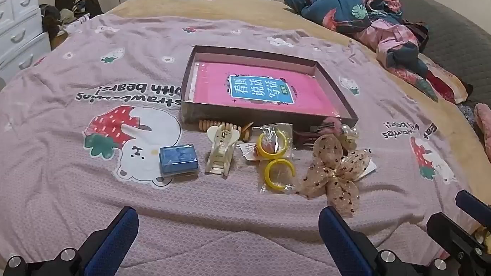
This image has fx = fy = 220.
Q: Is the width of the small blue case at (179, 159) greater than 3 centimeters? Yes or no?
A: yes
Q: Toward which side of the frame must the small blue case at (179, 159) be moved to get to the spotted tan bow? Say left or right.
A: right
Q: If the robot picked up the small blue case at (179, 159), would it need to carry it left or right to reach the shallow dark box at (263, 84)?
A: right
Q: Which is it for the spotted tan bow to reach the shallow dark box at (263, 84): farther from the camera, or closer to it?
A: farther
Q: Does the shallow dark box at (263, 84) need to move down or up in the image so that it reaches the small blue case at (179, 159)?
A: down
